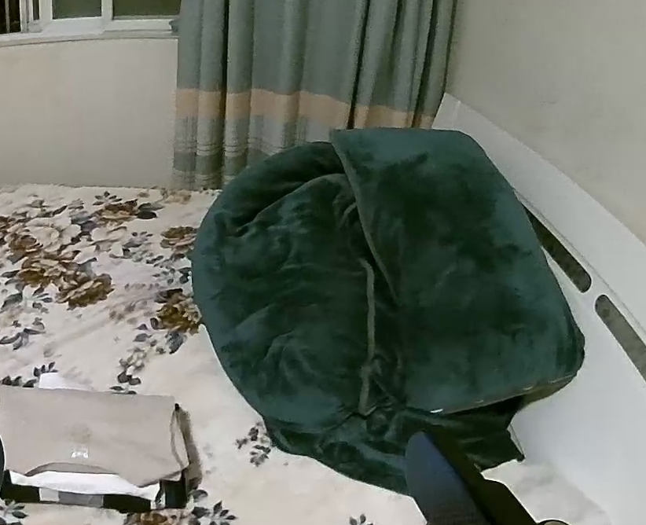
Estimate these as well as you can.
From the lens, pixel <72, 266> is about 1.102m away.
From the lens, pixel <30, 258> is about 1.087m away.
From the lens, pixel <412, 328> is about 0.903m away.
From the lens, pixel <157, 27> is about 1.565m away.
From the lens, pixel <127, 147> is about 1.748m away.
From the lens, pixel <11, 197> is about 1.317m away.
